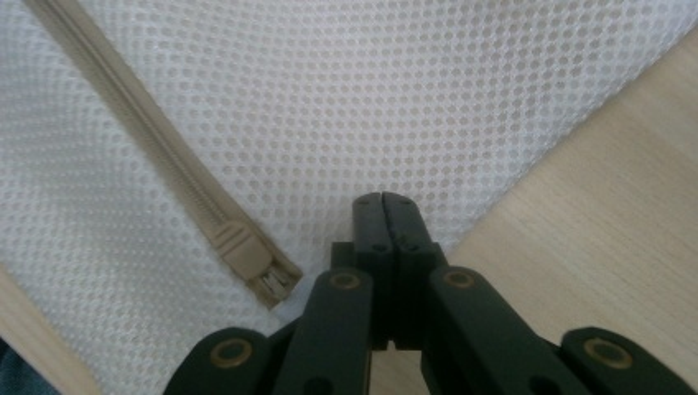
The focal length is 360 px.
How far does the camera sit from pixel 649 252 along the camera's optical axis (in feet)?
0.383

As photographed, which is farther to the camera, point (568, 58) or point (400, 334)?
point (568, 58)

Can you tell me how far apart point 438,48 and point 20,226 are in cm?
15.7

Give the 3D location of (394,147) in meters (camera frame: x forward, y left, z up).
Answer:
(0.104, -0.013, 0.014)

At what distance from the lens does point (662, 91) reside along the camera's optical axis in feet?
0.389

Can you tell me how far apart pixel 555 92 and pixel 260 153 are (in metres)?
0.102

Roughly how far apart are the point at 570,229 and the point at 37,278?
183mm

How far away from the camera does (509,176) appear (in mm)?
120

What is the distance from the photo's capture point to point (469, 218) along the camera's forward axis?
0.353ft

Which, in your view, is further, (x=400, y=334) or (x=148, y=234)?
(x=148, y=234)

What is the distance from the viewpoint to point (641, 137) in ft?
0.388

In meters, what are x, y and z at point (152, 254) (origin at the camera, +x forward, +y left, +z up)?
(0.121, 0.067, -0.019)

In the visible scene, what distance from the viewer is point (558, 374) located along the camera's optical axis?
0.156 feet

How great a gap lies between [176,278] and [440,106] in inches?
3.71

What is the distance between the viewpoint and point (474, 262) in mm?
116

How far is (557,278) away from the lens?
0.117 m

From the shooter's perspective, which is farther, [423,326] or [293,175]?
[293,175]

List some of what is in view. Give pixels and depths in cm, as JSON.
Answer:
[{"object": "zipper slider", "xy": [251, 265], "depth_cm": 9.6}]
